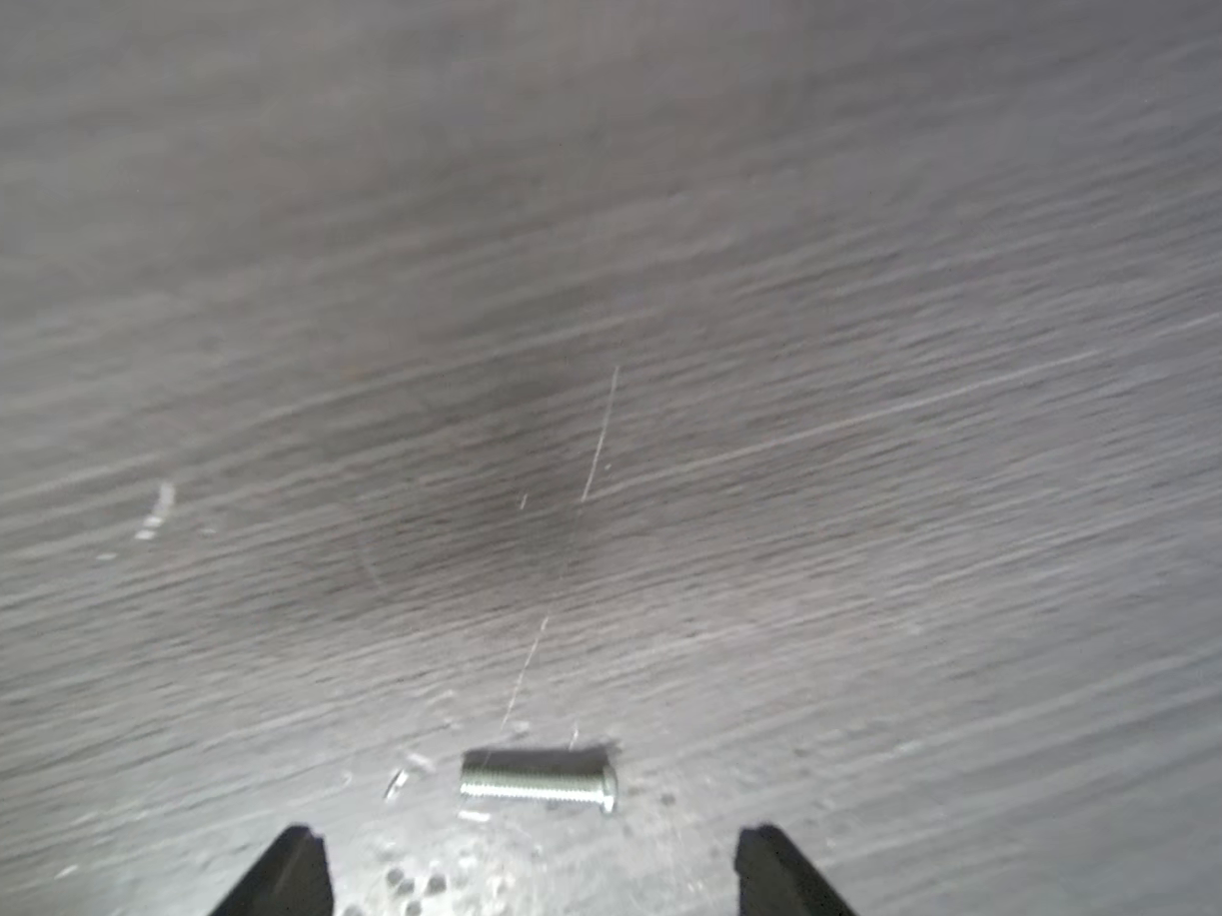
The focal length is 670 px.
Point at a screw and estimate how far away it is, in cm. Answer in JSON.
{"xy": [496, 775], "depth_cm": 14.1}
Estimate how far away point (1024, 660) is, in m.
0.153
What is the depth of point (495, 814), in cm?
14.2
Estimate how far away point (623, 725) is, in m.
0.144
